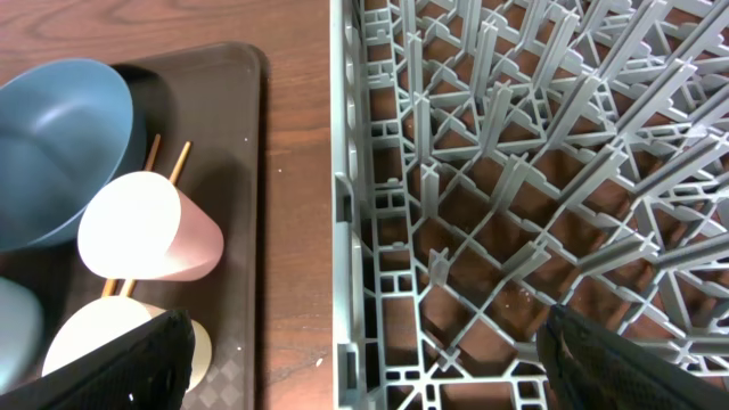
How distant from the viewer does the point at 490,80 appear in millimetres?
325

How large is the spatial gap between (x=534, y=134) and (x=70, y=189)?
451mm

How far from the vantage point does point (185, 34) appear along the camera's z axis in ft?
1.419

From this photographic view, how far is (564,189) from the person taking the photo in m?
0.271

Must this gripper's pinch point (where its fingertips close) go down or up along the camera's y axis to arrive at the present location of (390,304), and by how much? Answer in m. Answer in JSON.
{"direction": "down", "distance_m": 0.043}

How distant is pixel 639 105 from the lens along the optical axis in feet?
0.854

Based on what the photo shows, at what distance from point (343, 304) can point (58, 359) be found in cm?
18.5

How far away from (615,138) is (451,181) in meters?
0.132

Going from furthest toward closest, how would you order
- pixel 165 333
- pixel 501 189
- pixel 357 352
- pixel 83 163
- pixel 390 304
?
pixel 83 163, pixel 390 304, pixel 501 189, pixel 357 352, pixel 165 333

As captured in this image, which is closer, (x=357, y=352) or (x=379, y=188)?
(x=357, y=352)

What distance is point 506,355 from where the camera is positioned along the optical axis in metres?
0.263

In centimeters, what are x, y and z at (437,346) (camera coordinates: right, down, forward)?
(5.5, 10.3, 26.4)

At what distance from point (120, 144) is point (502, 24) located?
1.299 ft

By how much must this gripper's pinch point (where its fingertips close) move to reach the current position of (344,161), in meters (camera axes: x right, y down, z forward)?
(-0.010, -0.061, 0.133)

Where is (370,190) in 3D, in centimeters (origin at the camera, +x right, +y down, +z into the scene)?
(0.8, -1.0, 29.8)

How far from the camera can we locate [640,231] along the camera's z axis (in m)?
0.265

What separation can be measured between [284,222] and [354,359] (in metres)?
0.162

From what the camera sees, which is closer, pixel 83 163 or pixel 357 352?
pixel 357 352

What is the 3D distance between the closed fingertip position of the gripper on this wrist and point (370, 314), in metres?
0.182

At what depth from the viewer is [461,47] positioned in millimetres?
344

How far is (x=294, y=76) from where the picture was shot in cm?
38.4

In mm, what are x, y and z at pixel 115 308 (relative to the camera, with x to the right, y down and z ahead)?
(-156, 67, 232)

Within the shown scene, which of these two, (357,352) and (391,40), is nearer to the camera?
(357,352)

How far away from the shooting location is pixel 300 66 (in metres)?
0.387

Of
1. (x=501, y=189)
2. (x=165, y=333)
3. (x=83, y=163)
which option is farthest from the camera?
(x=83, y=163)

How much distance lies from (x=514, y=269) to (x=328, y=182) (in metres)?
0.170

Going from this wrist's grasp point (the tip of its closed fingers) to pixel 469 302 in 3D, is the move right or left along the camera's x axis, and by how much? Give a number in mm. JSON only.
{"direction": "right", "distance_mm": 78}
